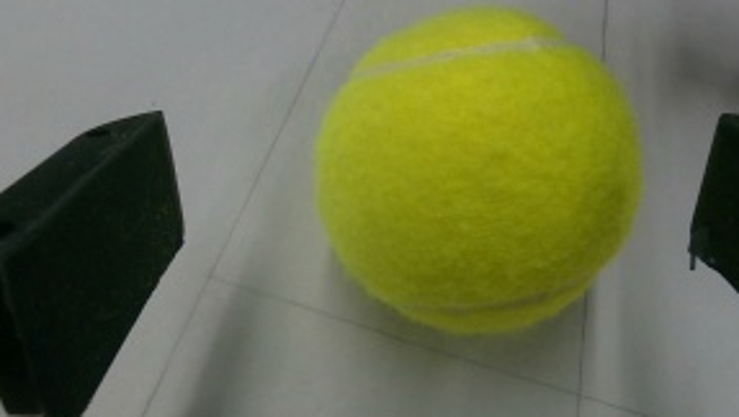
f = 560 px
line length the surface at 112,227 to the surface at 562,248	6.8 cm.
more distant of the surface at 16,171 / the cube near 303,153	Can't see any cube.
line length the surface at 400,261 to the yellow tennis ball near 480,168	2.2 cm.
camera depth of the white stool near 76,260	No white stool in view.
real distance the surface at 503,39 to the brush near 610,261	Not visible.
